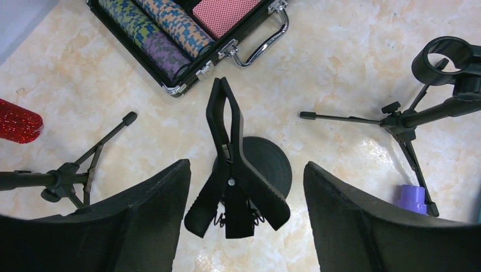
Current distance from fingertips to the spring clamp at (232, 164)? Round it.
0.03 m
